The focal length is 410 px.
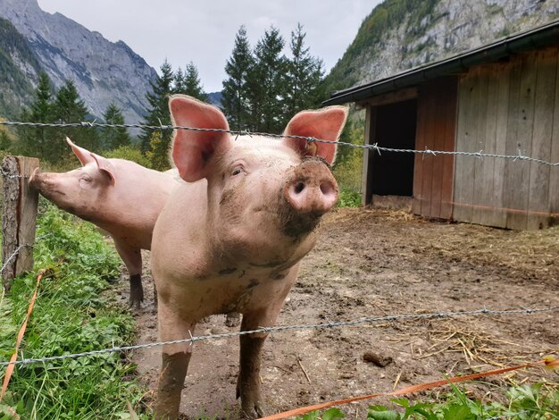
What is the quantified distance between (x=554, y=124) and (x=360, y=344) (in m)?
4.56

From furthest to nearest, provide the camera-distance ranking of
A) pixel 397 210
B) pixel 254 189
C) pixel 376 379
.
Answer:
pixel 397 210 > pixel 376 379 > pixel 254 189

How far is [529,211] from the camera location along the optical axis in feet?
18.8

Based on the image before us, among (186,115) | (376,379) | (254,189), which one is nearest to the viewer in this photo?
(254,189)

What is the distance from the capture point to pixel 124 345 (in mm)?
2695

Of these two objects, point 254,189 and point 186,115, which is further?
point 186,115

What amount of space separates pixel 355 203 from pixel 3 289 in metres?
8.63

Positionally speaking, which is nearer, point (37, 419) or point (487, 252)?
point (37, 419)

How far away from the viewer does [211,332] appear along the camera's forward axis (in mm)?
3121

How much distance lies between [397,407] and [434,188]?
19.9 feet

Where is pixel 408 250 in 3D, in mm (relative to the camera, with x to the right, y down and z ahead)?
(1758, 554, 5617)

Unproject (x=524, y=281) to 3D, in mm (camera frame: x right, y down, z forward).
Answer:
(2371, 687, 3988)

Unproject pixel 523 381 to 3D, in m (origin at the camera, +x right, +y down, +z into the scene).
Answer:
(1.28, 0.89, 2.15)

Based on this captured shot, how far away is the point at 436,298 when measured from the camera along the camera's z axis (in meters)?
3.67

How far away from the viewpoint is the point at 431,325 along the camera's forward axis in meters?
3.01

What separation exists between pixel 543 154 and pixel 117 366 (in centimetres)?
575

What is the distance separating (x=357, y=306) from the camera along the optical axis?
350 cm

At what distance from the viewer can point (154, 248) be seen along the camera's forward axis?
1.75m

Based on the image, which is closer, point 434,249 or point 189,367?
point 189,367

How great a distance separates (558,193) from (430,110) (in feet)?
9.44

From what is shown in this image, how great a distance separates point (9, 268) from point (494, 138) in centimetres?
640

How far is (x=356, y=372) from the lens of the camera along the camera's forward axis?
7.88ft

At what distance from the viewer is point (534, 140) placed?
18.7 ft
